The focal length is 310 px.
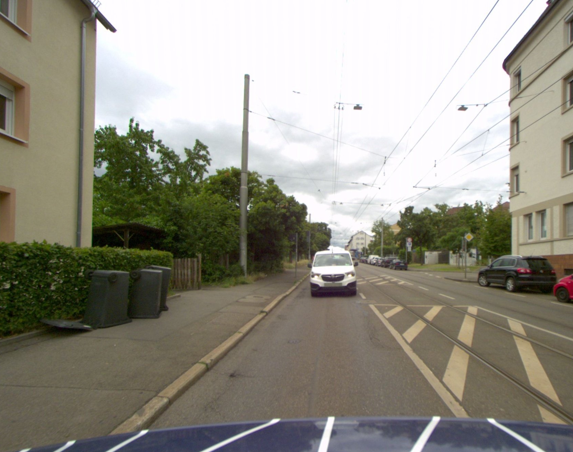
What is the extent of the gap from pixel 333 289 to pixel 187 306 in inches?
205

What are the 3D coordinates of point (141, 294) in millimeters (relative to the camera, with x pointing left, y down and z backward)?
(2896, 1434, -6787)

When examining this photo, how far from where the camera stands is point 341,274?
37.0 feet

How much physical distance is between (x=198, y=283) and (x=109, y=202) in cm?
960

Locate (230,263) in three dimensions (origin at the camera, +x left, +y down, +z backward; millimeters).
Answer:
(2699, 1991, -16378)

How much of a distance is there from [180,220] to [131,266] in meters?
7.98

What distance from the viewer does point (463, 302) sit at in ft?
34.0

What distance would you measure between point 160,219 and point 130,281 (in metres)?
11.7

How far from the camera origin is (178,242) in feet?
51.5

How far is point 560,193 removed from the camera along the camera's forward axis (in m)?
14.6

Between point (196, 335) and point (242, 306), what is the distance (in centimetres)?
323

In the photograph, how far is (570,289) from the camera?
911cm

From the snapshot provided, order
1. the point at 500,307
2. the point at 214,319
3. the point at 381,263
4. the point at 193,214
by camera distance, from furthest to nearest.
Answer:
the point at 381,263, the point at 193,214, the point at 500,307, the point at 214,319

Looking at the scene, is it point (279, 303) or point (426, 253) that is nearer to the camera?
point (279, 303)

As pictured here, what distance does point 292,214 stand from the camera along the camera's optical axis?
55.1 feet

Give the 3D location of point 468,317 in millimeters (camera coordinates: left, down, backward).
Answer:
(-5108, 2533, -7834)

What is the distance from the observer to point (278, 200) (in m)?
16.3

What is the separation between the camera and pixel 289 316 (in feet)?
28.1

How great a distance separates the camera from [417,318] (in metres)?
7.84

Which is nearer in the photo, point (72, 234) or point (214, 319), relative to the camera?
point (214, 319)

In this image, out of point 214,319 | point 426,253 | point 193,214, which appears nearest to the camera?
point 214,319

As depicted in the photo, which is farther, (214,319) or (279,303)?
(279,303)

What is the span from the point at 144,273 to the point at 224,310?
2.16 metres
